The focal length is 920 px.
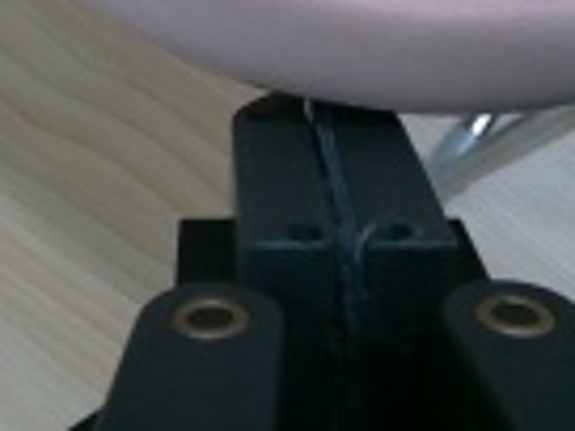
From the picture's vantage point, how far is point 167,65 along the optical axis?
31.5 cm

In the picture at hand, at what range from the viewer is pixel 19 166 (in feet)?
0.995

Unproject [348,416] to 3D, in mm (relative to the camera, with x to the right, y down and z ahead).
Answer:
(5, 17, 83)

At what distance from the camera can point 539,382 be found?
0.219ft

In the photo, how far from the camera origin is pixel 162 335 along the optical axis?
2.74 inches

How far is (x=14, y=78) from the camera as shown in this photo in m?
0.307

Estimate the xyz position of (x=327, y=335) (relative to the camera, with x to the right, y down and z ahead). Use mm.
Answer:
(3, 10, 81)

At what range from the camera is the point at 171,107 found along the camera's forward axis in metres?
0.313

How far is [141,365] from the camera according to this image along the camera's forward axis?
6.6cm

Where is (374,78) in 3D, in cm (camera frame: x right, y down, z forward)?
(0.8, -1.3, 8.8)

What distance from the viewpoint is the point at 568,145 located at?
330mm

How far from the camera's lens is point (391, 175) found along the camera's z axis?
89 millimetres

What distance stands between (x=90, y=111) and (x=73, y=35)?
0.028m

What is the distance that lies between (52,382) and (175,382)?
24.4 centimetres
